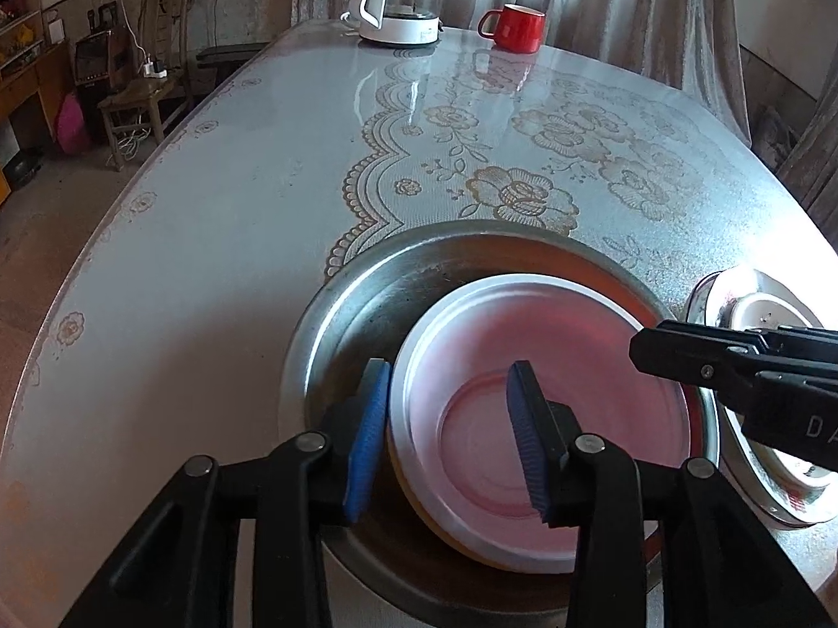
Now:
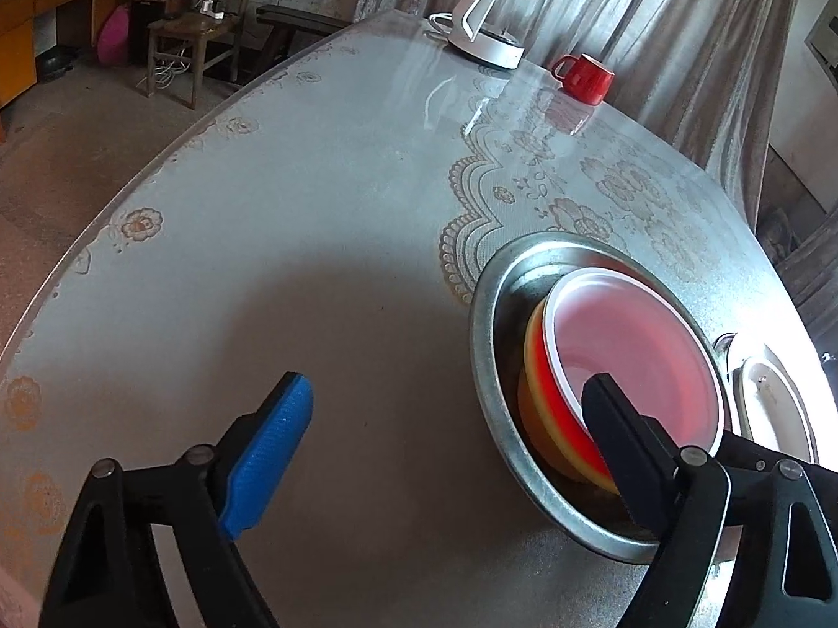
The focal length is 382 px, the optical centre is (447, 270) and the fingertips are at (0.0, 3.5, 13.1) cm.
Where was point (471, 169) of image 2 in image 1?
[370, 170]
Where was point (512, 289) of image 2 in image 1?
[353, 321]
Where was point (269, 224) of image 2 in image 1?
[164, 298]
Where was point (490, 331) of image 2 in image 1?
[303, 394]
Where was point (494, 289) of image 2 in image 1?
[313, 332]
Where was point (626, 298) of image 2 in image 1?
[522, 290]
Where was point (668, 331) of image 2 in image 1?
[593, 317]
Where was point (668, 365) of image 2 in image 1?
[603, 359]
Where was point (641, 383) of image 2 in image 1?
[571, 387]
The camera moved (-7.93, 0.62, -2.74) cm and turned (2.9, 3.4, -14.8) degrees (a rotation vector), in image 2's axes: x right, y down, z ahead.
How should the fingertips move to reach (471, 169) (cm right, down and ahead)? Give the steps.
Same point in image 1: (370, 170)
Lens distortion: small
Corrected for the turn = (370, 170) rotated by (-2.9, -3.4, 14.8) degrees = (373, 170)
Shift in x = 373 − 471 = -98 px
Pixels from centre = 373 − 447 = -74 px
Depth = (focal length × move right − pixels from centre × move ahead) / shift = (382 × (-7.93) − (-74) × (-2.74)) / (-98) = (-3029.26 − 202.76) / (-98) = -3232.02 / (-98) = 33.0 cm
Right of the camera ≈ 2.2 cm
Down from the camera ≈ -9.0 cm
Offset = (right, down, depth) − fingertips = (2.2, -9.0, 33.0) − (0.0, 3.5, 13.1) = (2.2, -12.5, 19.9) cm
Between the fingers? no
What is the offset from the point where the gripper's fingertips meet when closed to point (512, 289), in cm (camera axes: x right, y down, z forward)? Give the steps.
Same point in image 1: (353, 321)
Lens distortion: small
Corrected for the turn = (353, 321) rotated by (-2.9, -3.4, 14.8) degrees = (315, 312)
Shift in x = 315 − 512 = -197 px
Pixels from centre = 315 − 447 = -132 px
Depth = (focal length × move right − pixels from centre × move ahead) / shift = (382 × (-7.93) − (-132) × (-2.74)) / (-197) = (-3029.26 − 361.68) / (-197) = -3390.94 / (-197) = 17.2 cm
Right of the camera = (x − centre x) × depth / focal length = (512 − 447) × 17.2 / 382 = 2.9 cm
Down from the camera = (y − centre y) × depth / focal length = (289 − 270) × 17.2 / 382 = 0.9 cm
Offset = (right, down, depth) − fingertips = (2.9, 0.9, 17.2) − (0.0, 3.5, 13.1) = (2.9, -2.6, 4.1) cm
Between the fingers? no
